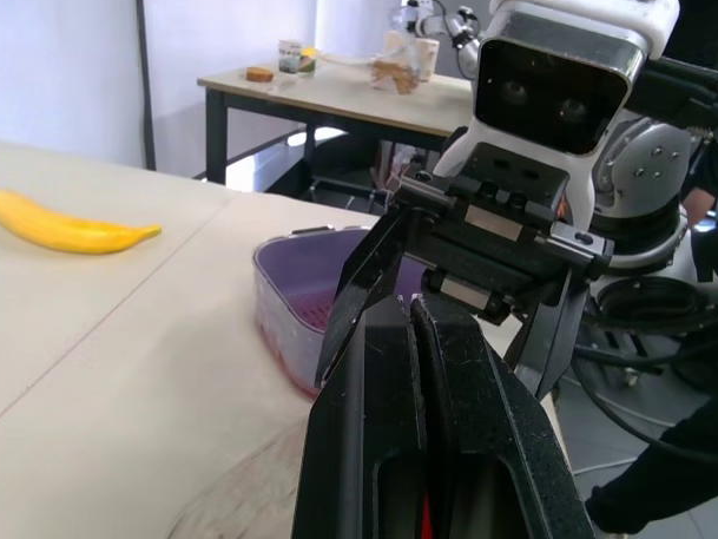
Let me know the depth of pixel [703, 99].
around 13.1 cm
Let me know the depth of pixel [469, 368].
around 6.6 cm
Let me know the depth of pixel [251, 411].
around 33.2 cm
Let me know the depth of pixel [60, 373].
around 33.8 cm
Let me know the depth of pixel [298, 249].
around 43.2 cm
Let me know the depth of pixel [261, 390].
around 35.0 cm
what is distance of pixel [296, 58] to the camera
around 139.9 cm
